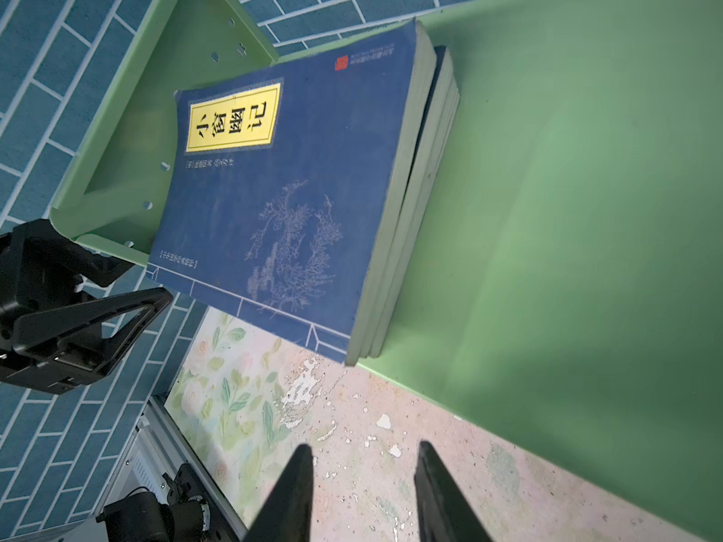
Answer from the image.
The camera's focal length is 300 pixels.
How far into the scene is the point at x=288, y=109, counting from the camera?
1: 16 cm
2: 29 cm
Answer: 1
Which is farther away in this picture, the point at x=348, y=50 or the point at x=326, y=21?
1: the point at x=348, y=50
2: the point at x=326, y=21
Answer: 2
Check which of the point at x=651, y=258 and the point at x=112, y=447 is farther from the camera.
1: the point at x=112, y=447
2: the point at x=651, y=258
Answer: 1
Camera distance of the point at x=408, y=112?
1: 45 cm
2: 12 cm
3: 23 cm
Answer: 2
How far into the scene is the point at x=257, y=371, counting from the camera?
1: 55 cm
2: 30 cm
3: 9 cm
4: 16 cm
Answer: 1
What's the spatial distance between the point at x=651, y=258 and the point at x=112, y=447?
1: 187 cm
2: 380 cm
3: 92 cm
Answer: 3
